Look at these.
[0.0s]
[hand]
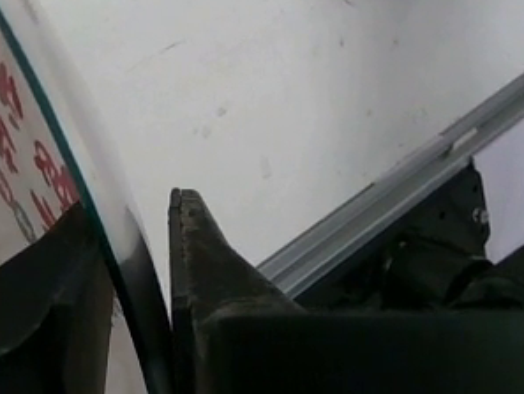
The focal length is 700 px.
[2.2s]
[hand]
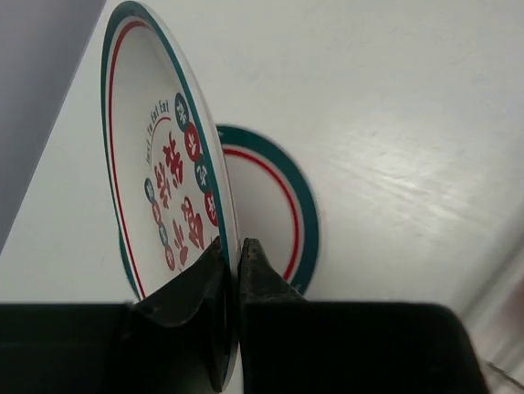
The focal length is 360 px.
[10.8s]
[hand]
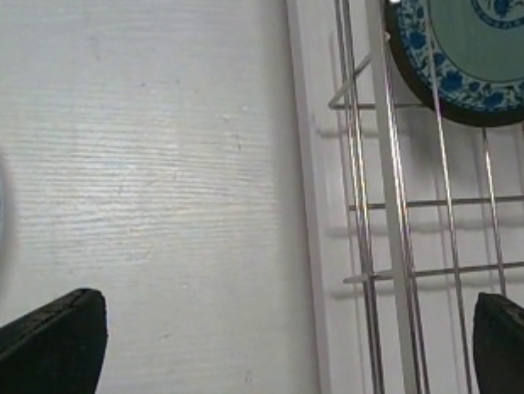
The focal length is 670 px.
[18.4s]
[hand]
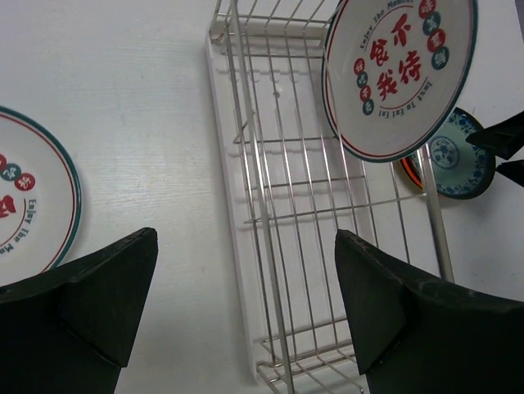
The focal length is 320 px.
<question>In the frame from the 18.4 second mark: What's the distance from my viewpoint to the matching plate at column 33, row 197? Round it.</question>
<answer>Maybe 0.32 m.</answer>
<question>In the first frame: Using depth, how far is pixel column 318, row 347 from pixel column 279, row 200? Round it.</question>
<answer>That's roughly 0.42 m.</answer>
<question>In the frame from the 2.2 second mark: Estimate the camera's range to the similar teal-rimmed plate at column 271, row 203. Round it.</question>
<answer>0.32 m or so.</answer>
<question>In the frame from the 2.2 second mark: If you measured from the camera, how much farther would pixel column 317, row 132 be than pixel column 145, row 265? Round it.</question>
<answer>0.07 m behind.</answer>
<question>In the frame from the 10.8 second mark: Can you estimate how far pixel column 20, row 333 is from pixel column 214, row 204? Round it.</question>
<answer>~0.25 m</answer>
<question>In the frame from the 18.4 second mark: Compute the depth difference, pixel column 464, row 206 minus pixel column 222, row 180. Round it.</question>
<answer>0.11 m behind.</answer>
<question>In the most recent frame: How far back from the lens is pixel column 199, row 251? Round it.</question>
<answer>I'd say 0.37 m.</answer>
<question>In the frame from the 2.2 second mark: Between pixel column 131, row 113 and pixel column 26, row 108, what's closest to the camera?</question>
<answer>Pixel column 131, row 113, I think.</answer>
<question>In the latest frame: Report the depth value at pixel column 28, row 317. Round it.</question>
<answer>Estimated at 0.07 m.</answer>
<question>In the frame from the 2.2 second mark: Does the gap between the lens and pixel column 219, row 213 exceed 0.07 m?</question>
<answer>yes</answer>
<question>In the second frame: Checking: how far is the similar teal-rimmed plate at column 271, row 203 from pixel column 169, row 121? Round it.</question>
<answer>I get 0.15 m.</answer>
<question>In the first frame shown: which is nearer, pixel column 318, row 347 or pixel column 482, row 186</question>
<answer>Pixel column 318, row 347.</answer>
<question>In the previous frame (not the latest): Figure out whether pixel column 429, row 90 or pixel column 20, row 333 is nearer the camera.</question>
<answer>Pixel column 20, row 333 sits closer.</answer>
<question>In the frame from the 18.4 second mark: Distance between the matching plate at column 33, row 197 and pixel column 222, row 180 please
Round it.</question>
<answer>They're about 0.20 m apart.</answer>
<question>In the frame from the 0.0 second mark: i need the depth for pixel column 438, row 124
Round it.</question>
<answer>Somewhere near 0.53 m.</answer>
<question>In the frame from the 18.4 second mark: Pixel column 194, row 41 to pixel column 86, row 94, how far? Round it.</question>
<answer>Around 0.15 m, point to point.</answer>
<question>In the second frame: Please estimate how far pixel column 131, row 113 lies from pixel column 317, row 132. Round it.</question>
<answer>Best guess: 0.17 m.</answer>
